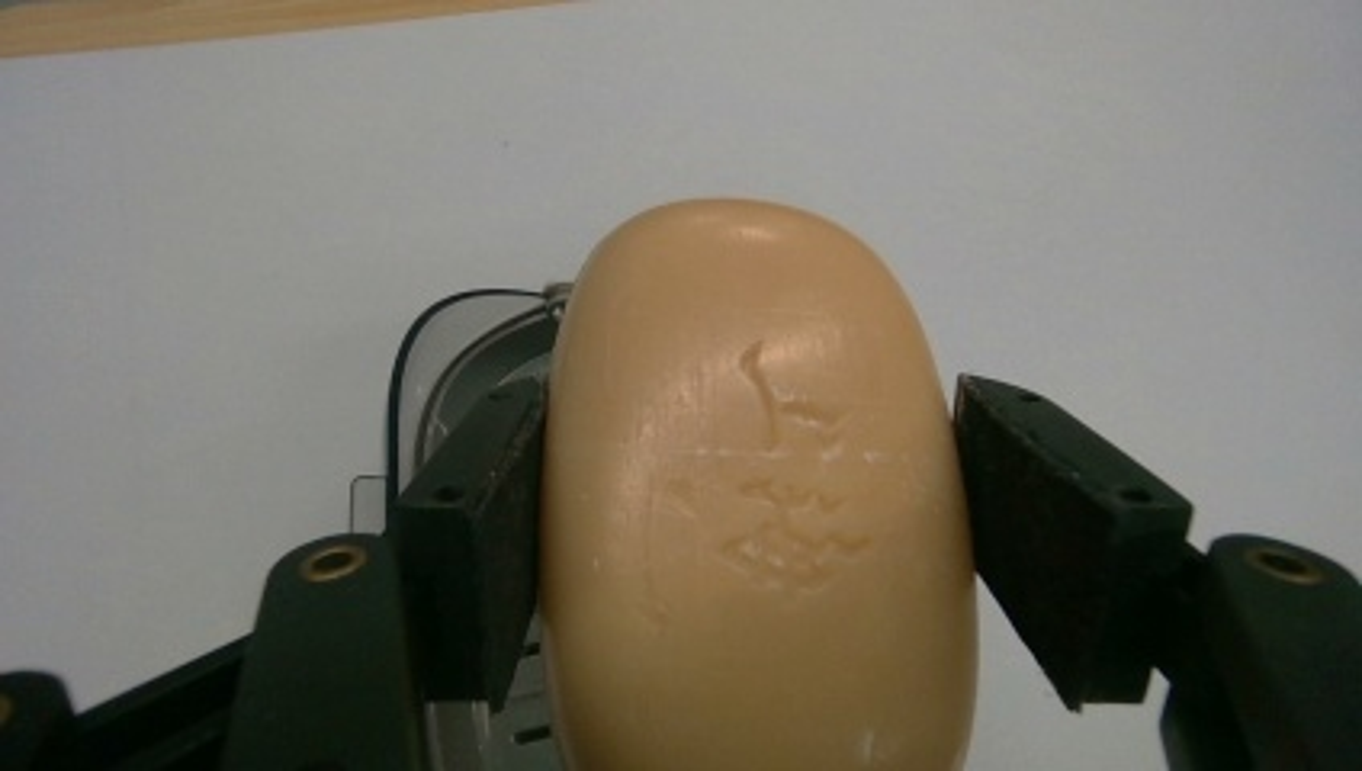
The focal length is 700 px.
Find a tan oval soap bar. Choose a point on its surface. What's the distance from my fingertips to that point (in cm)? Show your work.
Where the fingertips would meet: at (740, 432), depth ≈ 11.4 cm
Tan oval soap bar: at (759, 570), depth ≈ 7.7 cm
Forward = object depth - fingertip depth = 7.7 - 11.4 = -3.7 cm
Right of the fingertips ≈ -0.1 cm
Down from the fingertips ≈ 1.3 cm
Distance = sqrt(forward^2 + right^2 + down^2) = sqrt((-3.7)^2 + (-0.1)^2 + 1.3^2) = 3.9 cm
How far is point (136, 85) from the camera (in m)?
0.262
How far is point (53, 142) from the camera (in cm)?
24.3
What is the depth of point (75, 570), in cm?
17.2
